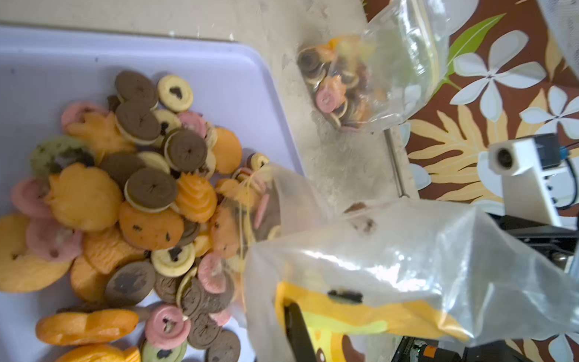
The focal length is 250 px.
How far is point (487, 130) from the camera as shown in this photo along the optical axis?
1.745ft

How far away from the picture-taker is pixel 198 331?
7.60 inches

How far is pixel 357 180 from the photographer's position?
16.47 inches

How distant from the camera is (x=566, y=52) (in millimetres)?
384

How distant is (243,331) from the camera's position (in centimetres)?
23.1

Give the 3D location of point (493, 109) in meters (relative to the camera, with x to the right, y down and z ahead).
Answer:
(0.416, -0.137, 0.516)

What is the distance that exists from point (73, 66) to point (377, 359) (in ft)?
1.55

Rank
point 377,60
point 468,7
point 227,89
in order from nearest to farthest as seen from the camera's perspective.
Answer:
point 227,89 → point 377,60 → point 468,7

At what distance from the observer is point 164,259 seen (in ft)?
0.57

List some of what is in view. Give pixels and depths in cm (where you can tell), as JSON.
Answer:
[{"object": "cookies", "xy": [149, 192], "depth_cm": 16.3}, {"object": "ziploc bag", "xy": [410, 274]}]

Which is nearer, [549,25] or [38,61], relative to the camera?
[38,61]

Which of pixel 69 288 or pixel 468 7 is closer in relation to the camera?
pixel 69 288

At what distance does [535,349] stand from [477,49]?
2.037 ft

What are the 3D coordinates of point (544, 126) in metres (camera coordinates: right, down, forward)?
(0.474, -0.095, 0.474)

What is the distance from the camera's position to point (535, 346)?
1.858 feet

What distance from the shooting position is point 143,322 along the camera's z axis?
0.575 ft

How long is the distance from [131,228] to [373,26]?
315 mm

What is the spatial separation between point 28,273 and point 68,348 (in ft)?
0.16
